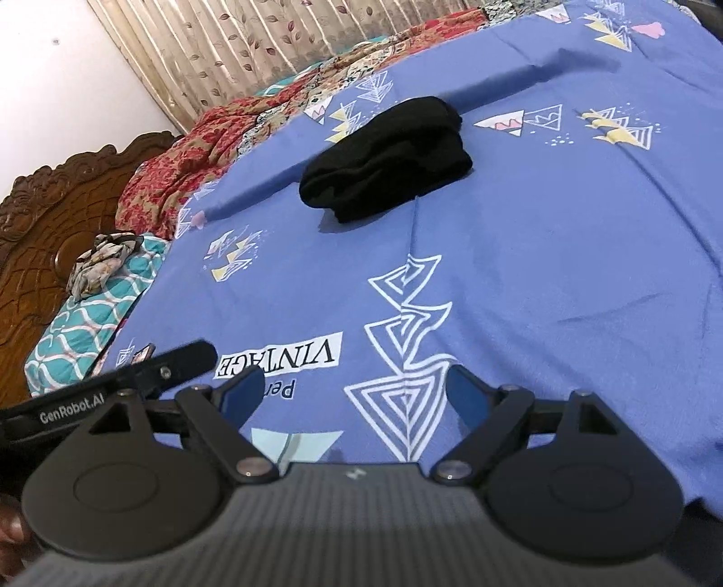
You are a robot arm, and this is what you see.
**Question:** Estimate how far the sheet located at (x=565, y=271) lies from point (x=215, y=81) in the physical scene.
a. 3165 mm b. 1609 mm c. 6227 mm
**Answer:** b

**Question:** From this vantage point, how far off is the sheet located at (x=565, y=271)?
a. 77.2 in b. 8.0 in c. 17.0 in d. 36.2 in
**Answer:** b

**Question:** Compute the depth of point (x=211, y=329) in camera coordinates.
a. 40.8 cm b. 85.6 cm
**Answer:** a

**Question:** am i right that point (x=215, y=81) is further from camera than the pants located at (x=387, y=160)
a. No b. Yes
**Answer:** b

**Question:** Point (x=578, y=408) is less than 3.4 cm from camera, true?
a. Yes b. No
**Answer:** b

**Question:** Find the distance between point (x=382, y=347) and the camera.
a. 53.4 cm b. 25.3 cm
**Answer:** b

